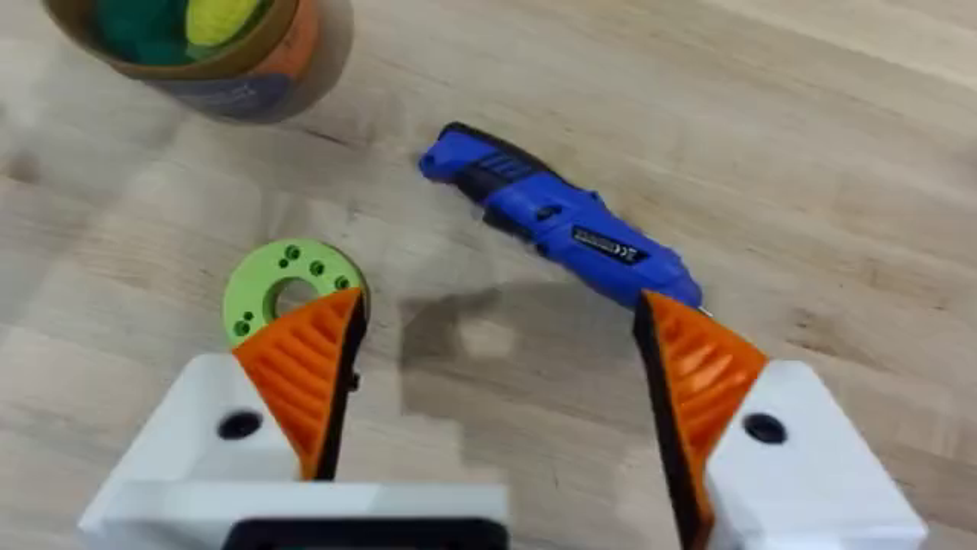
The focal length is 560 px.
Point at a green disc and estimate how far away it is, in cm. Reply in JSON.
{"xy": [286, 260], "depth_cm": 36.2}
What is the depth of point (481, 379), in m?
0.39
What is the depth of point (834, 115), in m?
0.42
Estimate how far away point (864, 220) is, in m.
0.41
